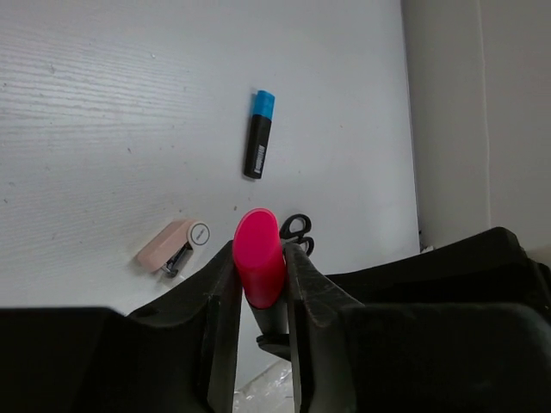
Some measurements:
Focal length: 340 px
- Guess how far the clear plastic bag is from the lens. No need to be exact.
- The camera is 421 millimetres from the clear plastic bag.
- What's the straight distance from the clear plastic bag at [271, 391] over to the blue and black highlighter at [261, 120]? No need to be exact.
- Close to 335 millimetres.
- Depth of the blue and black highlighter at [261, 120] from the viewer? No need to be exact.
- The camera is 399 millimetres from the blue and black highlighter at [261, 120].
